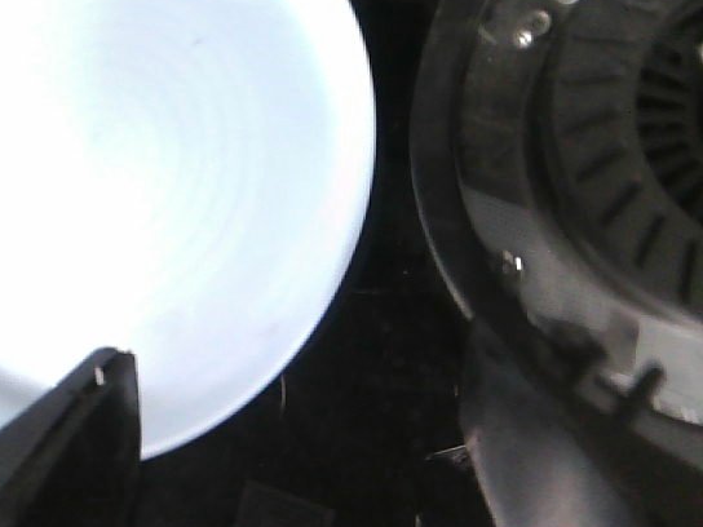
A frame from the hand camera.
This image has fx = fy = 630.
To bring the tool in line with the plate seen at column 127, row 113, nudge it left.
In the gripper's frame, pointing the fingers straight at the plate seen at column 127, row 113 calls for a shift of 55 millimetres left and 29 millimetres up.
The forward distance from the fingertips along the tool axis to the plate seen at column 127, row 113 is 108 millimetres.
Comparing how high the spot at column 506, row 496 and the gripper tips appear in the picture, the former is lower.
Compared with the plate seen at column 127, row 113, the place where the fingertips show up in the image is lower.
